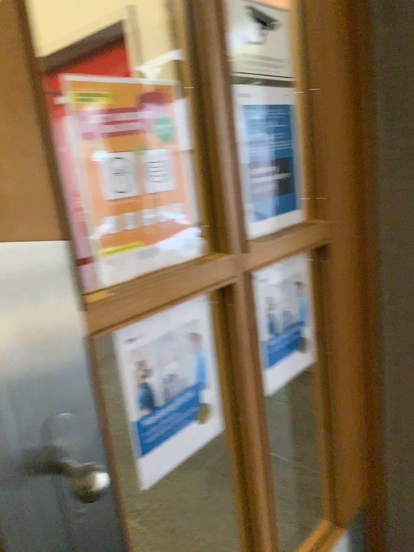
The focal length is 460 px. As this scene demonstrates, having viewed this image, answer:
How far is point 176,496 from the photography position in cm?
201

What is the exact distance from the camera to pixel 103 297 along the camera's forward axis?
688 mm

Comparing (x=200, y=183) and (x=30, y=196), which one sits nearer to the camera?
(x=30, y=196)

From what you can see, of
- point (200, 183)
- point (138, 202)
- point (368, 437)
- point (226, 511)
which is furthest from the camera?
point (226, 511)

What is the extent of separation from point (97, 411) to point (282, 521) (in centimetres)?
150

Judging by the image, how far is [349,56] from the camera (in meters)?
1.10

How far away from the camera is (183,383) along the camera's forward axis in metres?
0.83

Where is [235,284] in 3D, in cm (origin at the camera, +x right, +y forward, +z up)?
(6, 90, -3)

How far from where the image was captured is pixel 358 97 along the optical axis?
115 cm

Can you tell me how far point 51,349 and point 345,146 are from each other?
2.78 feet

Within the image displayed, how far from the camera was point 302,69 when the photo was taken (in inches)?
40.8

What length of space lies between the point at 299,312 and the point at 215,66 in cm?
58

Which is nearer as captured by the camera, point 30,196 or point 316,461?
point 30,196

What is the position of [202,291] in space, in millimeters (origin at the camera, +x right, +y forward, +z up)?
(-6, 824, -38)

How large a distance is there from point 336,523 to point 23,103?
1.40 metres

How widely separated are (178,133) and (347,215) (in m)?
0.55

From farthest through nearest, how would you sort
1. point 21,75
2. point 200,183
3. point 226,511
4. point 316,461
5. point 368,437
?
point 226,511 > point 316,461 > point 368,437 > point 200,183 > point 21,75

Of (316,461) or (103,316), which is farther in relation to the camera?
(316,461)

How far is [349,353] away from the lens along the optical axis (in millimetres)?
1253

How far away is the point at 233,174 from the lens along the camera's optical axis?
2.79 feet

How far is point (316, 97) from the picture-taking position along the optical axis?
41.9 inches

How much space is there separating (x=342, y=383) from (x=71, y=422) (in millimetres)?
839

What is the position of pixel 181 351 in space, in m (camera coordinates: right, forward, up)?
(-0.05, 0.83, -0.15)
